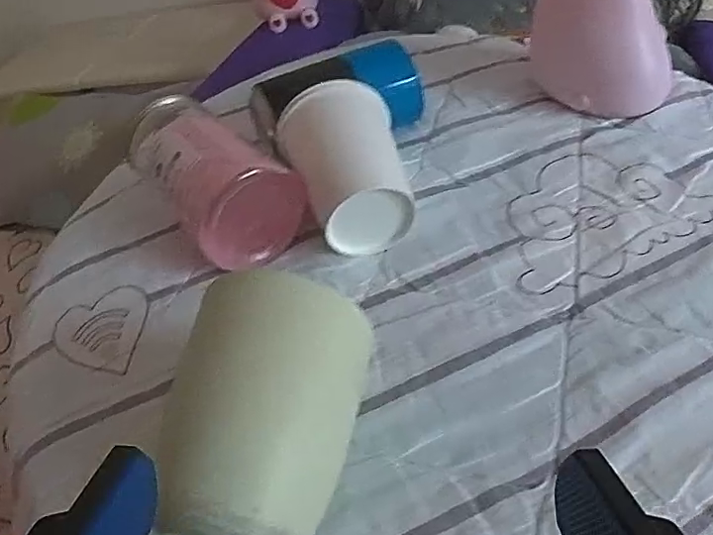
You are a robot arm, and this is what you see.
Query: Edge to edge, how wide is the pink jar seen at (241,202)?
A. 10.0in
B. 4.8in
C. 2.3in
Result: C
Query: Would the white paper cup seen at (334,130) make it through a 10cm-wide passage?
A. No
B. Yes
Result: B
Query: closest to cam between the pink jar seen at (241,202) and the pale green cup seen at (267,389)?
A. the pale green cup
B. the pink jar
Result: A
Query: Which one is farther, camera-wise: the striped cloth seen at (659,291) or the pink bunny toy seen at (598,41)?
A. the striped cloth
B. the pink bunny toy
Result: B
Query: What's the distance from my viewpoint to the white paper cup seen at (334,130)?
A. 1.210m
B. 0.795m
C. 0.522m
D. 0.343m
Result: D
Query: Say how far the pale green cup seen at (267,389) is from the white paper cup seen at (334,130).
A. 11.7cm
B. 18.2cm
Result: B
